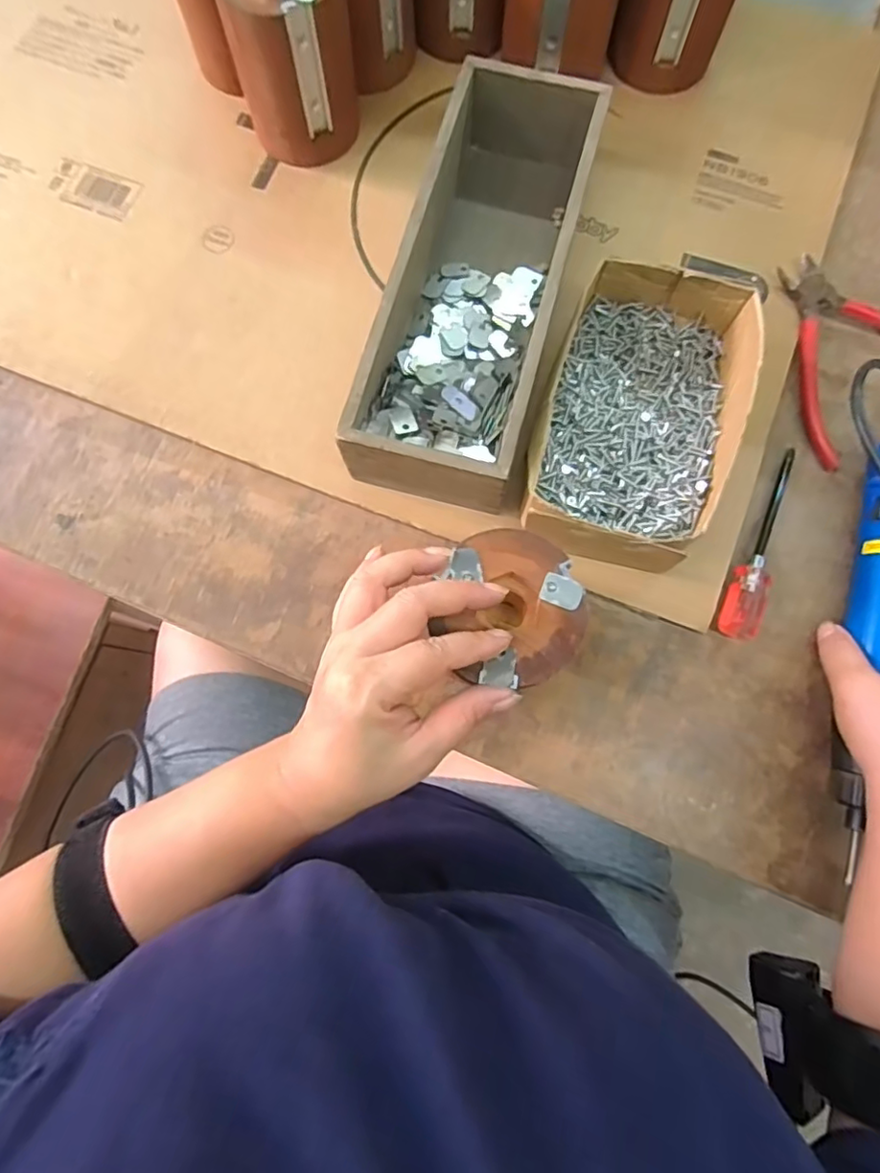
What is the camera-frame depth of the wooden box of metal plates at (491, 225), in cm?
38.5
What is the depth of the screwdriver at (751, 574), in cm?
38.1
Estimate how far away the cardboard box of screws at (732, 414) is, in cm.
37.2
